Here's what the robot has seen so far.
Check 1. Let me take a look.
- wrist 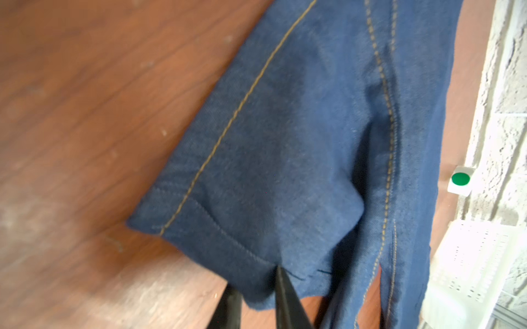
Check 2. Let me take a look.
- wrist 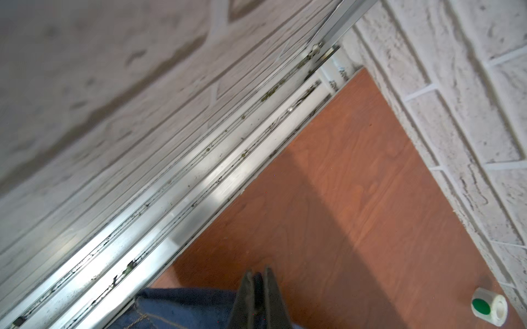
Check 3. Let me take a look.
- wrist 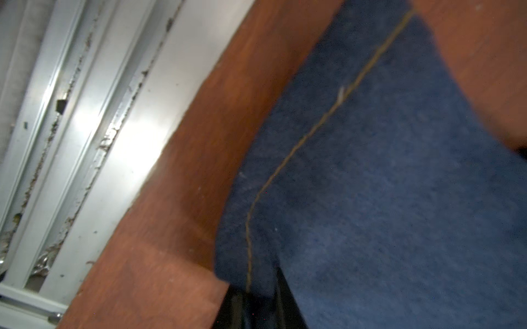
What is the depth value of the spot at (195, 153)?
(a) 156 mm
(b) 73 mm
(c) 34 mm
b
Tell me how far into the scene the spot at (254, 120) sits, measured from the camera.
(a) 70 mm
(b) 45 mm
a
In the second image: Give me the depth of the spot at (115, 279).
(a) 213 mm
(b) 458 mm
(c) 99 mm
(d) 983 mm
a
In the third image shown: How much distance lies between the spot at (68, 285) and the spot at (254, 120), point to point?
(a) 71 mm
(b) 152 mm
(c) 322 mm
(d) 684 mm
b
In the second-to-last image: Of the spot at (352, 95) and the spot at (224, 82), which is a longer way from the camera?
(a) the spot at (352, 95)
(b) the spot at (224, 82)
a
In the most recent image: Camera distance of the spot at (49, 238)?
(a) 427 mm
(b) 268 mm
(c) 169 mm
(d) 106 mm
d
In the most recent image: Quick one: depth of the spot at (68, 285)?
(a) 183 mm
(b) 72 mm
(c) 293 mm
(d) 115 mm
d
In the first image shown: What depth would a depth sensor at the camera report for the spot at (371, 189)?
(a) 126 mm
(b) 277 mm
a
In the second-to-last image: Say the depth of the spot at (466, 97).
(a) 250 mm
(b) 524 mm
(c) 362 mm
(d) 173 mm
a
